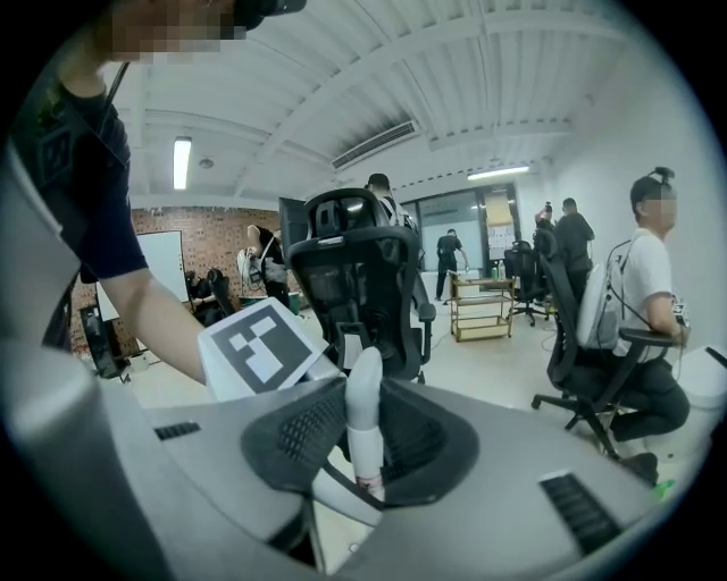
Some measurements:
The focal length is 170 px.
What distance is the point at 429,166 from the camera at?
approximately 313.9 centimetres

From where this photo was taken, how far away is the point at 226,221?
approximately 275.1 centimetres

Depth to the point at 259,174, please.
approximately 255.2 centimetres

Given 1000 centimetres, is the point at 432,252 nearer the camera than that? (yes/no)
yes

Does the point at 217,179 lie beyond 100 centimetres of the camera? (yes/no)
yes

